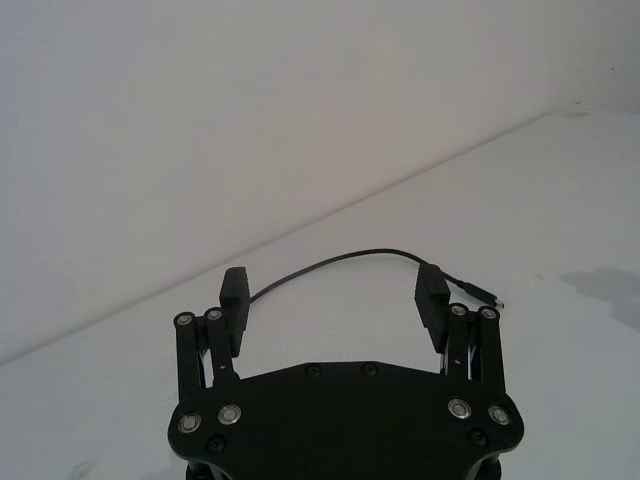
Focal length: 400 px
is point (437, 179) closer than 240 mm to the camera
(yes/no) No
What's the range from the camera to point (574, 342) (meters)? About 0.283 m
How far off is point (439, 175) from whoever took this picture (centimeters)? About 57.2 cm
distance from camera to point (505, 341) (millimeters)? About 292 mm
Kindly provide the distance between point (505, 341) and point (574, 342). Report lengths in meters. About 0.047 m
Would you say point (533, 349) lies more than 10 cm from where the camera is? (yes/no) Yes
